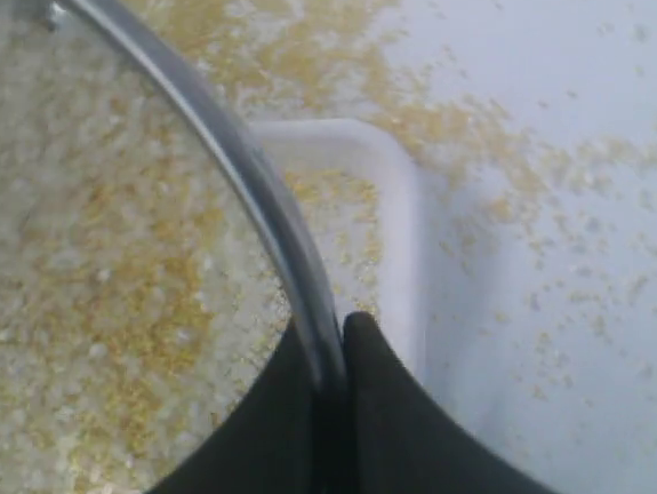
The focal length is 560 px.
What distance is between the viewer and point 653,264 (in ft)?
0.616

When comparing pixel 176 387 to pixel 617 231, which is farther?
pixel 617 231

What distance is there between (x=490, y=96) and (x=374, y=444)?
0.150 metres

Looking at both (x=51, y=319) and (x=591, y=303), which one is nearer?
(x=51, y=319)

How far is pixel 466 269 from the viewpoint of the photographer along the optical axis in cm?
20.0

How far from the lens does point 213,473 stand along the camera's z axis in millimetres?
70

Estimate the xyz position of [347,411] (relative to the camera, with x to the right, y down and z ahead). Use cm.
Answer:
(0.3, 2.7, 9.5)

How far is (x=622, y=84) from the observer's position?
7.36 inches

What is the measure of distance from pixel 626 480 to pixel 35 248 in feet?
0.634

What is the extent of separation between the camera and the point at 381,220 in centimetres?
20.2

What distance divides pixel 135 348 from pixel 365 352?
2.45 inches

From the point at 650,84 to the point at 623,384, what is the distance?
3.90 inches

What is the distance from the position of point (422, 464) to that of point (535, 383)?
0.138m

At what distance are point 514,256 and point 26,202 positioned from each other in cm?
15.0

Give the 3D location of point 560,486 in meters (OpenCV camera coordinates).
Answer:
(0.079, 0.081, 0.196)

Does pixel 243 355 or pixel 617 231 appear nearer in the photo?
pixel 243 355

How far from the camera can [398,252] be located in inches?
8.05

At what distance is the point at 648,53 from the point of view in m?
0.185

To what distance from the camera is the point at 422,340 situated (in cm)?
20.4

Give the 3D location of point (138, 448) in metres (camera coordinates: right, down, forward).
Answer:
(-0.045, 0.048, 0.135)

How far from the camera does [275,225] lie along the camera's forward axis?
0.087 m
